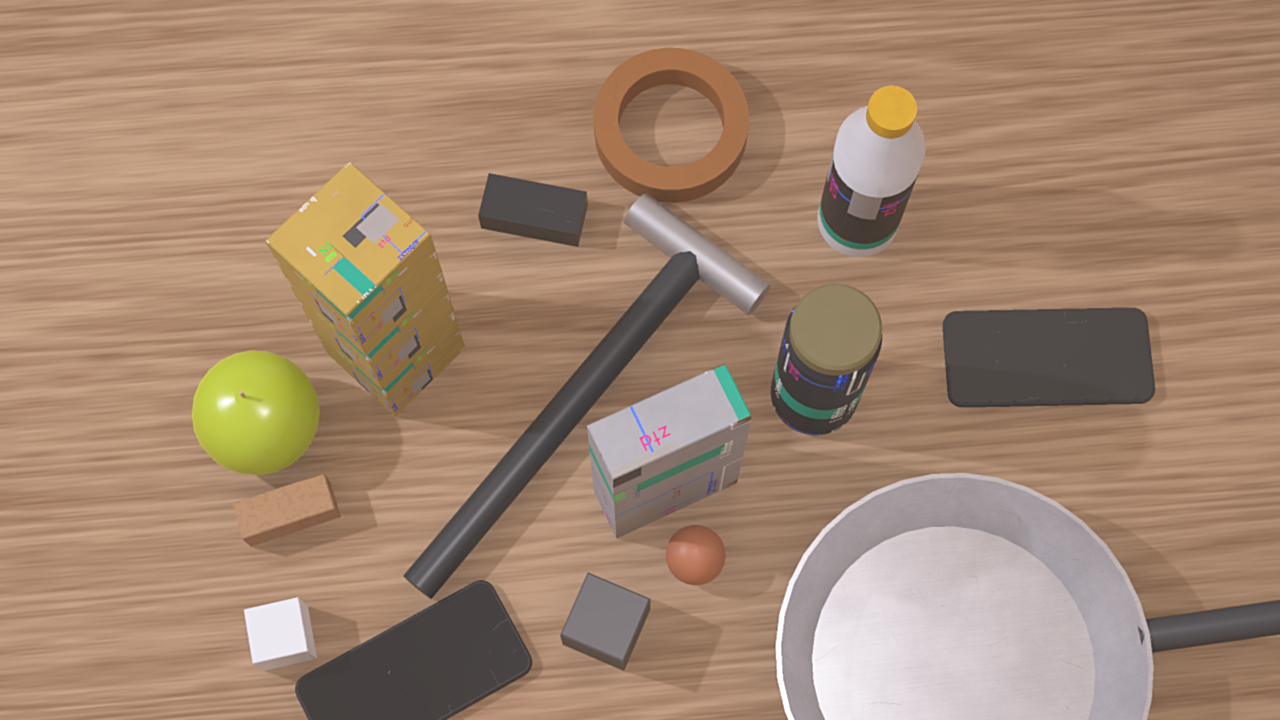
> The jar at <825, 358> is it farther from camera than point <1058, 167>? Yes or no?
no
> depth of point <550, 613>
Round it.
47 in
> What's the camera depth reading for the phone at <1048, 357>? Round it.
49 in
> Distance of the block at <605, 621> from the lens? Round it.
45 in
> distance camera the bottle at <872, 174>
Round it.
45 in
> how far between the bottle at <872, 174> and point <1014, 546>
Round it.
11 in
